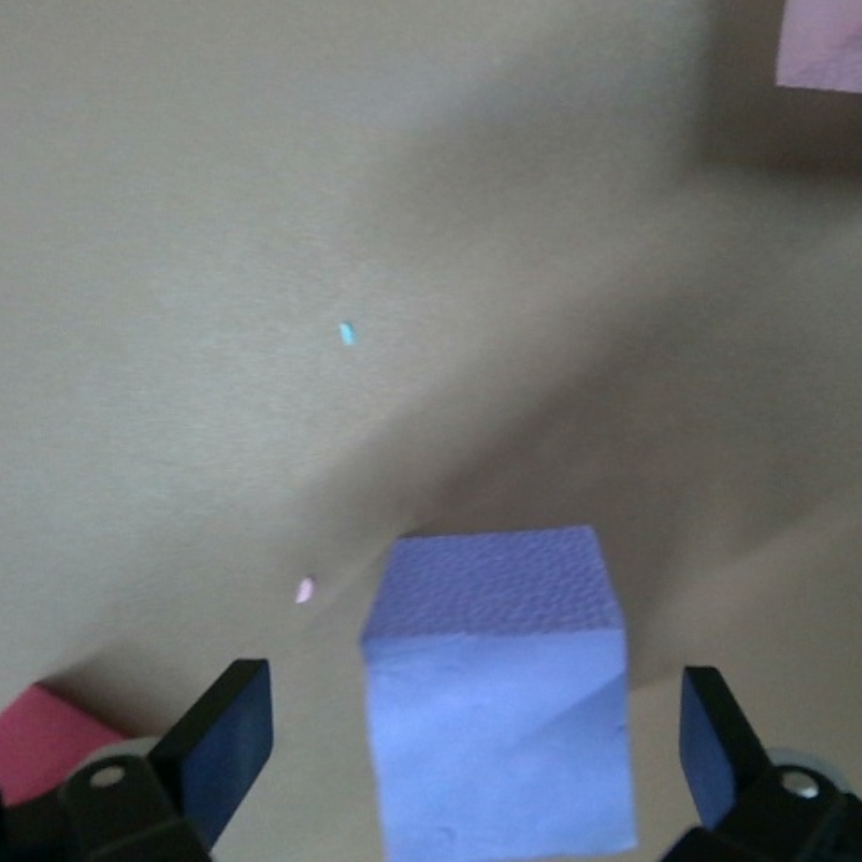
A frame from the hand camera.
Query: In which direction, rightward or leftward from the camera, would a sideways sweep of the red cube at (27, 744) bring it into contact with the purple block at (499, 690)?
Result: Rightward.
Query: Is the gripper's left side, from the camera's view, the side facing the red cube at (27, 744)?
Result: Yes.
